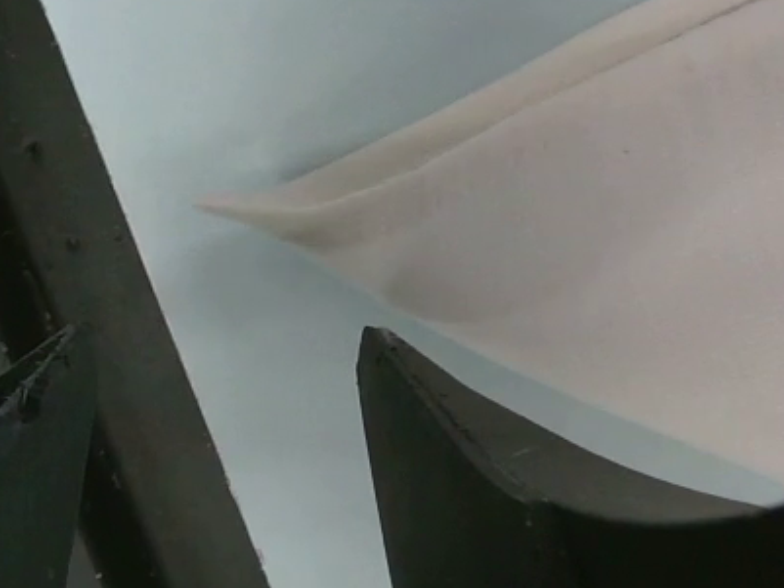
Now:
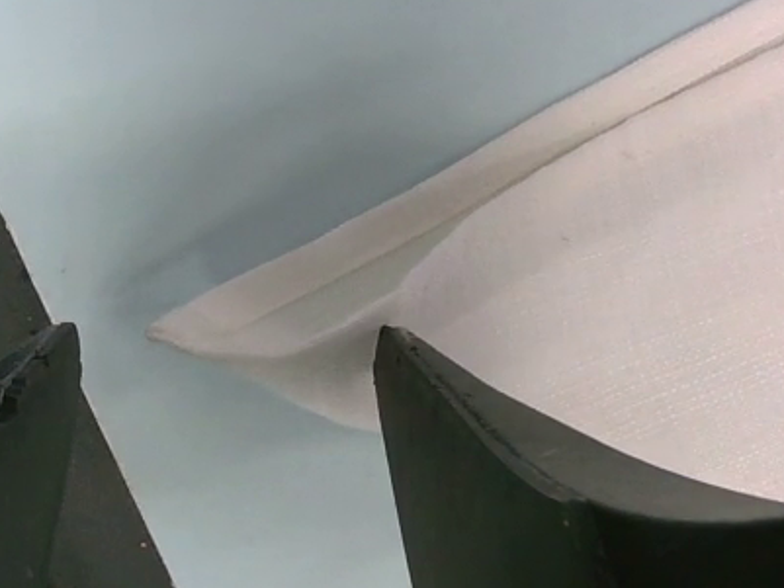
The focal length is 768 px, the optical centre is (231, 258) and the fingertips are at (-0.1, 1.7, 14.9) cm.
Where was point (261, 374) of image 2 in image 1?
[317, 256]
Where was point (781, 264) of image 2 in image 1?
out of view
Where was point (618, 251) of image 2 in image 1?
[682, 165]
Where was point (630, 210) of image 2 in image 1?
[694, 123]
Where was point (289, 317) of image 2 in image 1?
[347, 208]
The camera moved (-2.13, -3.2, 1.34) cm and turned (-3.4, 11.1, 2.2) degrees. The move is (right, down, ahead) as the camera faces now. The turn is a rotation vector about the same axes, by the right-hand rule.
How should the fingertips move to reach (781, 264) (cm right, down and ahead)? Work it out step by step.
Match in image 1: out of view, so can't triangulate
Estimated depth ≈ 16.8 cm
Right of the camera ≈ 12.2 cm
Down from the camera ≈ 0.1 cm
Offset = (right, down, depth) - fingertips = (12.2, 0.1, 16.8) - (-0.1, 1.7, 14.9) = (12.3, -1.6, 1.9) cm
Would closing now pinch that exact spot? no
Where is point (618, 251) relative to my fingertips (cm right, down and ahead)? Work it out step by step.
Match in image 1: (682, 165)
Lens distortion: small
Corrected for the turn = (682, 165) rotated by (3.4, -11.1, -2.2) degrees = (499, 115)
Disparity in y = 115 - 251 = -136 px
Pixels from centre = 115 - 258 = -143 px
Depth = (focal length × move down - pixels from centre × move ahead) / disparity = (768 × (-3.2) - (-143) × 1.34) / (-136) = (-2457.6 - (-191.62)) / (-136) = -2265.98 / (-136) = 16.7 cm
Right of the camera = (x - centre x) × depth / focal length = (618 - 231) × 16.7 / 768 = 8.4 cm
Down from the camera = (y - centre y) × depth / focal length = (251 - 258) × 16.7 / 768 = -0.2 cm
Offset = (right, down, depth) - fingertips = (8.4, -0.2, 16.7) - (-0.1, 1.7, 14.9) = (8.5, -1.9, 1.8) cm
Would closing now pinch that exact spot? no
